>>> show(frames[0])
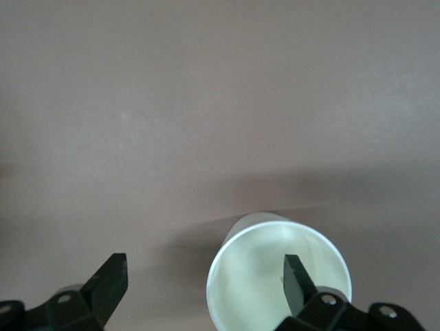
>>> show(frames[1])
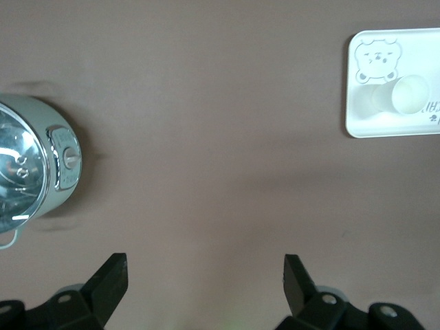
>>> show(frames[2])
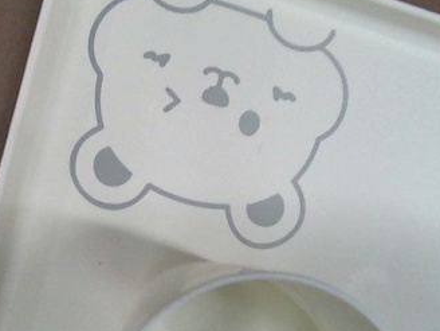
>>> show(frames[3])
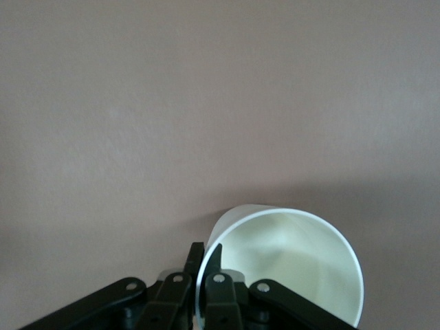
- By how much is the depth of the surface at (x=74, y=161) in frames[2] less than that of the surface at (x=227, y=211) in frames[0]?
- 3.4cm
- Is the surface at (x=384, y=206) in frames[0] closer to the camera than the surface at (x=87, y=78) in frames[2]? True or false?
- false
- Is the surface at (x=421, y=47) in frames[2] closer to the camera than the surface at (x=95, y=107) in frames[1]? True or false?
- true
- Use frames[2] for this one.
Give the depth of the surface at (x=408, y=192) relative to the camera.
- 22.4cm
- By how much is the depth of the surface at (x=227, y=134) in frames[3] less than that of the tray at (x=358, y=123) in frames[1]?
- 38.2cm
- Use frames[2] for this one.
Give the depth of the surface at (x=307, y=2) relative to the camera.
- 21.2cm
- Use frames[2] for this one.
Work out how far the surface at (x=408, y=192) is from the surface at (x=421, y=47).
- 5.9cm
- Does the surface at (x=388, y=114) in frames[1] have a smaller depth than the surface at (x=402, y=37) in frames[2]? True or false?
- false
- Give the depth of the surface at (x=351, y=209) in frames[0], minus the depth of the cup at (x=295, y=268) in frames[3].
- 3.4cm
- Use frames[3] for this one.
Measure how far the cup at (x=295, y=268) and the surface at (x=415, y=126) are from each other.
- 14.3cm
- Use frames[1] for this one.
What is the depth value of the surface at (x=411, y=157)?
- 61.5cm
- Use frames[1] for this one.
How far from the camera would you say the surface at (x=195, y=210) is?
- 61.2cm
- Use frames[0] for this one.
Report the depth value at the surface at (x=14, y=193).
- 22.9cm
